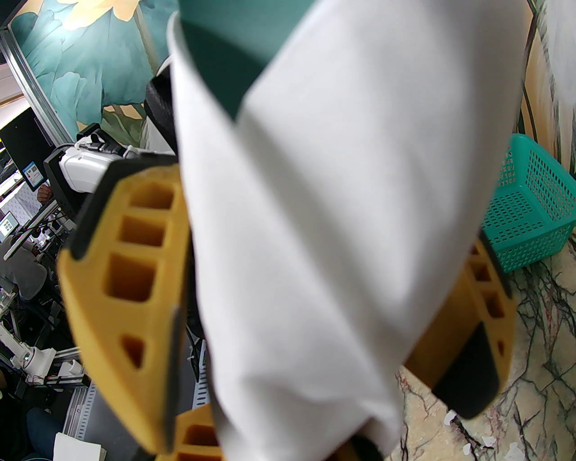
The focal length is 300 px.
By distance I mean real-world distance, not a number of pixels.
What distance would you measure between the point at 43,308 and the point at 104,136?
2749mm

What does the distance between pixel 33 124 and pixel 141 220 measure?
35.63 inches

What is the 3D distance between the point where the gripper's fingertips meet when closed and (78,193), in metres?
0.35

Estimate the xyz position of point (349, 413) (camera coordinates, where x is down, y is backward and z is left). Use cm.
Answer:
(3.6, -5.0, -1.8)

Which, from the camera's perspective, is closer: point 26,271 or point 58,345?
point 26,271

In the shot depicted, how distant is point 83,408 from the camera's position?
554 mm

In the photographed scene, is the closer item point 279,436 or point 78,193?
point 279,436

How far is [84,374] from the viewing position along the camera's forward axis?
0.62 metres

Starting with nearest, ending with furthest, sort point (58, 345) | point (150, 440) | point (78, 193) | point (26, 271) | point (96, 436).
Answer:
point (150, 440), point (78, 193), point (96, 436), point (26, 271), point (58, 345)

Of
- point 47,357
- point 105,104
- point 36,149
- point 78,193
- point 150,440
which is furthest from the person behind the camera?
point 47,357

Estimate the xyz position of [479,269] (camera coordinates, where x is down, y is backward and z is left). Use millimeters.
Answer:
(11, -76, -69)

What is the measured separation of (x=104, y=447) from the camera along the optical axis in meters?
0.43

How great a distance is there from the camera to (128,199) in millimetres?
68

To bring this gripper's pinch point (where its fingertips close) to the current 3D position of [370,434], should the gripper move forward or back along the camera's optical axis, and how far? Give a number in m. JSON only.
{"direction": "back", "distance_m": 0.036}

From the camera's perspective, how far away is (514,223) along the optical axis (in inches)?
15.01

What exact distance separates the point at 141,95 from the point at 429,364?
68.1 cm

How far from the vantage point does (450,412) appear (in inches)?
10.01

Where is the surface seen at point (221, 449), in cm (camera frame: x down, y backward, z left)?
(4.9, -5.4, 0.9)

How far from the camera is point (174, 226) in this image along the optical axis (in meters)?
0.07

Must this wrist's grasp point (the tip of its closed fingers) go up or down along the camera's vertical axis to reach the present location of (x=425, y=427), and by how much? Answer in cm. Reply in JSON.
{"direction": "down", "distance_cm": 18.5}

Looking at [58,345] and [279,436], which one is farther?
[58,345]

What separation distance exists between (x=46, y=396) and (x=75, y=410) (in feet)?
6.61

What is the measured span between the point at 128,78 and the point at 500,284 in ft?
2.29

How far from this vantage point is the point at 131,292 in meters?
0.06

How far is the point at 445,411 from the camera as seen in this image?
10.25 inches

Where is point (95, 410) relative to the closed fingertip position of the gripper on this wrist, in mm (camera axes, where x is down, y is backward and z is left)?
(370, -444, 393)

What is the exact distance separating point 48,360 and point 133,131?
786 millimetres
